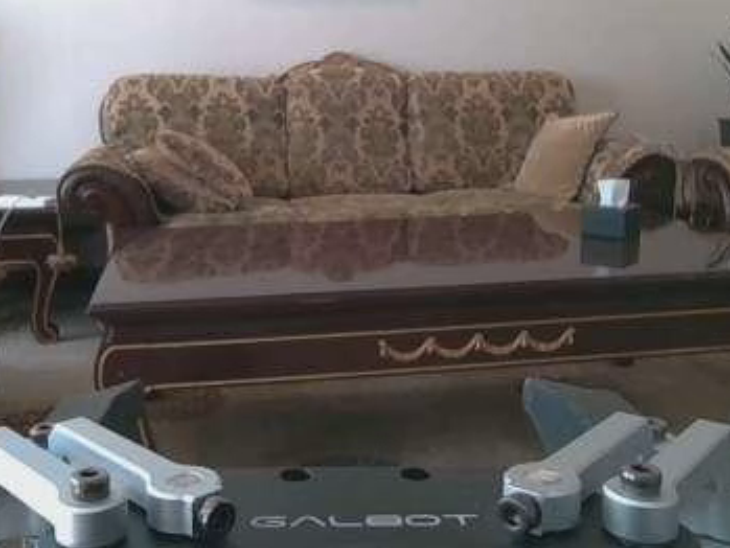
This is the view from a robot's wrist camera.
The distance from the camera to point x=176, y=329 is 1.6 m.
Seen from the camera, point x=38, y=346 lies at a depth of 2.8 m.
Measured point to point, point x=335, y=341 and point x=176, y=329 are 0.3 m apart.
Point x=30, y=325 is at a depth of 3.0 m.
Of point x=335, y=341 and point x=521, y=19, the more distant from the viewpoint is point x=521, y=19.
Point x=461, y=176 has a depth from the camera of 3.4 m.
